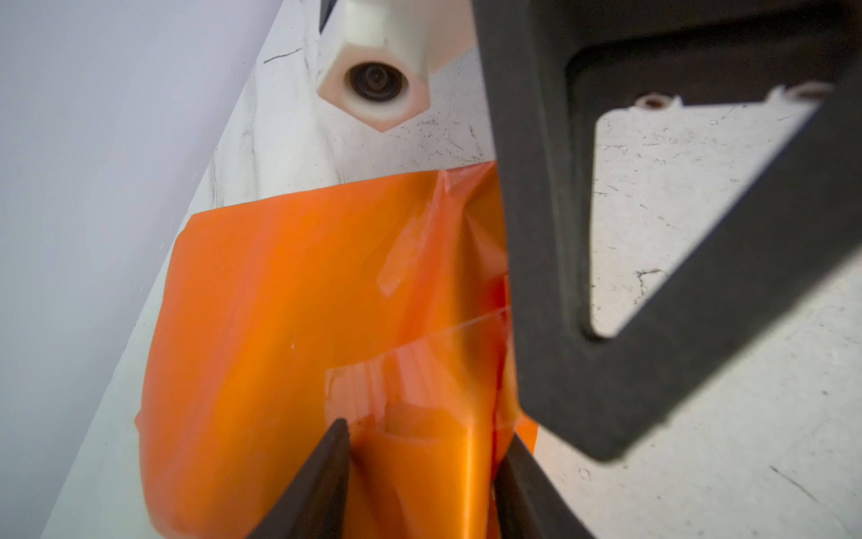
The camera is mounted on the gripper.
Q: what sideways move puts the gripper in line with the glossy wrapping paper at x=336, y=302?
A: 0.033 m left
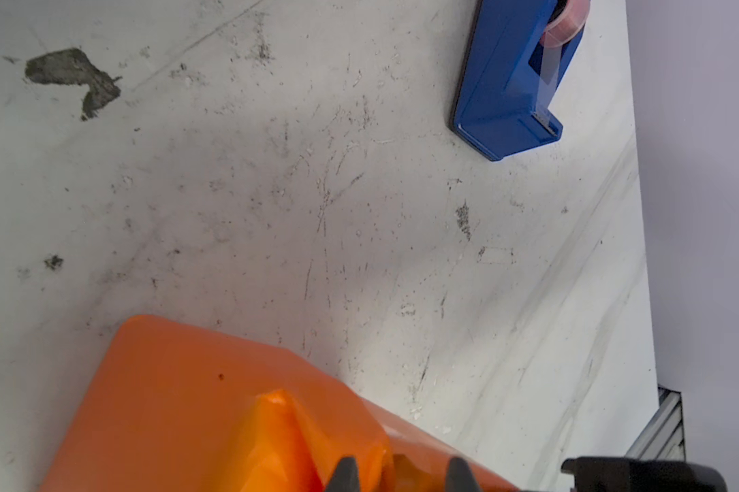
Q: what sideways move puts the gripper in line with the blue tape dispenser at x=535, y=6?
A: 0.093 m right
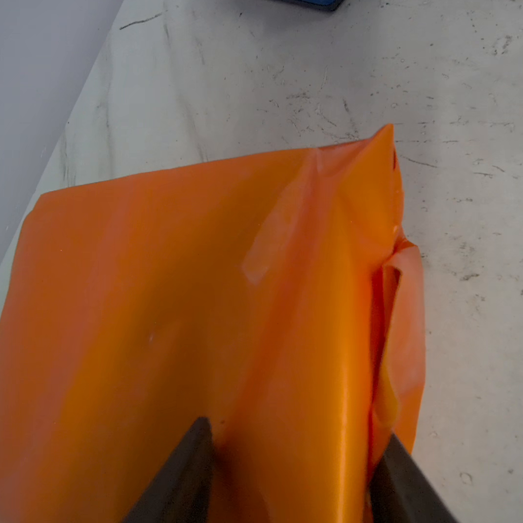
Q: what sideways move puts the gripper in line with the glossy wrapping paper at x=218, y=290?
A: 0.025 m left
